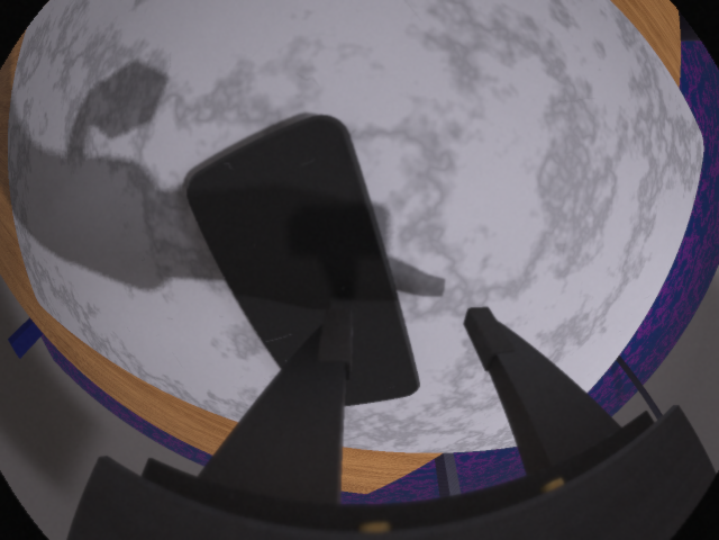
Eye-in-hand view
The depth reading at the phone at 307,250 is 3.6 inches.
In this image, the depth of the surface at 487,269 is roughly 4.0 inches.
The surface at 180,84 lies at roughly 2.6 inches from the camera.
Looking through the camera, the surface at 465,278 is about 4.1 inches away.
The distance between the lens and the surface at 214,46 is 2.4 inches.
